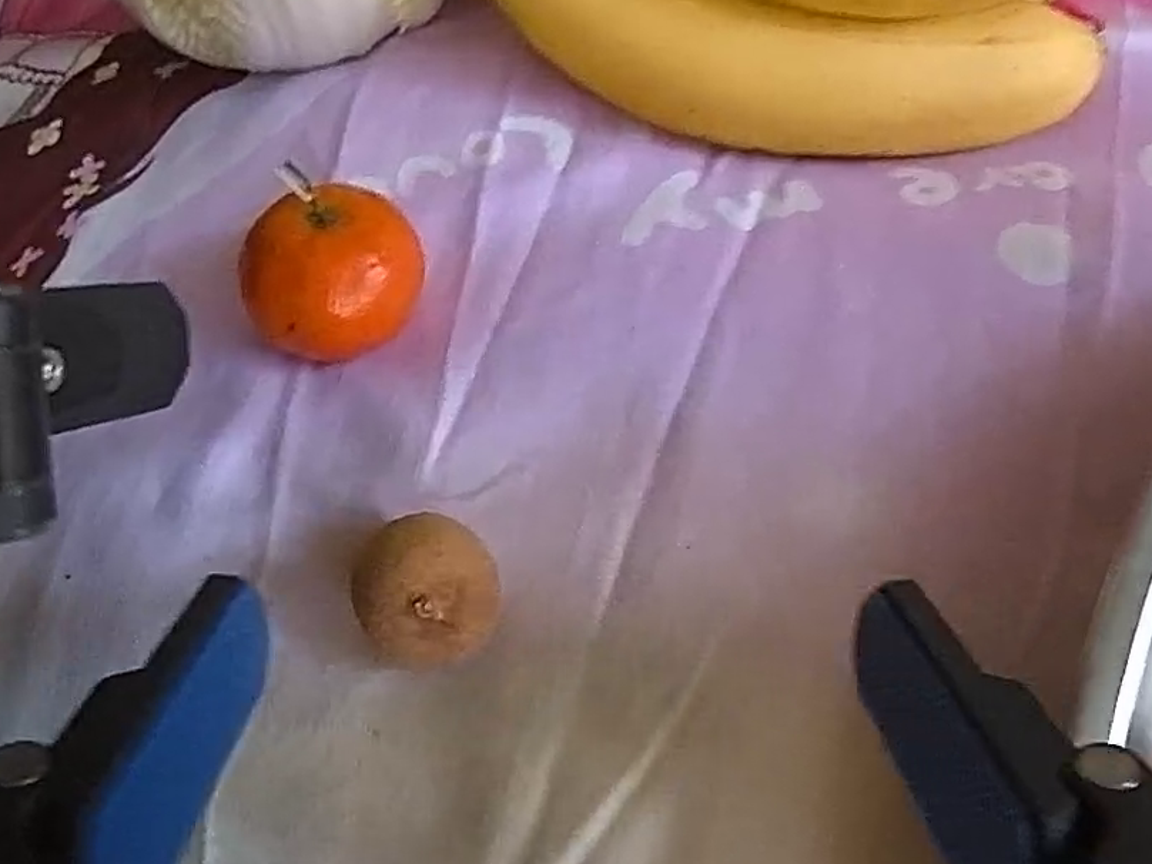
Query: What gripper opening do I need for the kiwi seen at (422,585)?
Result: 2.4 cm.
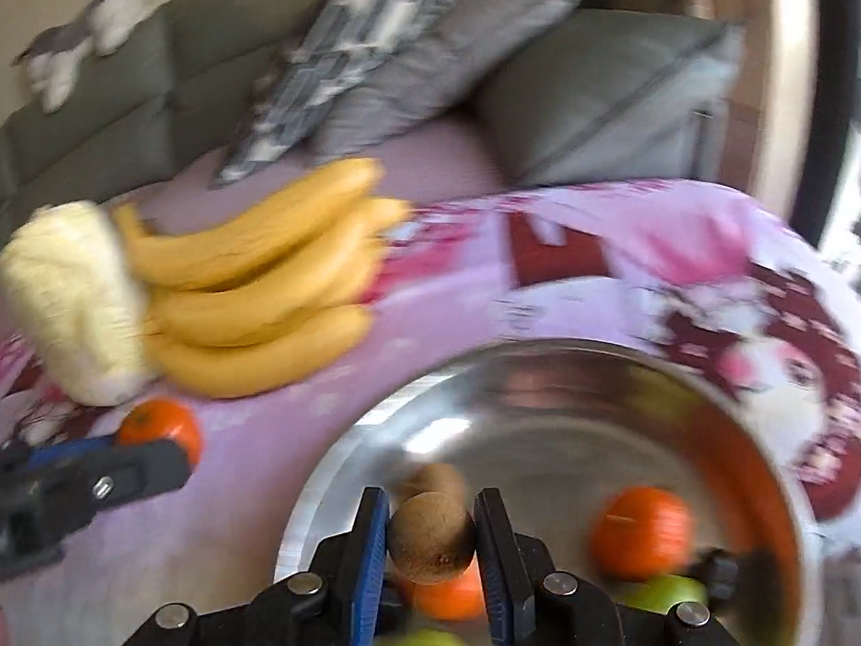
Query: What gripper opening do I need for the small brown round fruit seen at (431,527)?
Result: 2.3 cm.
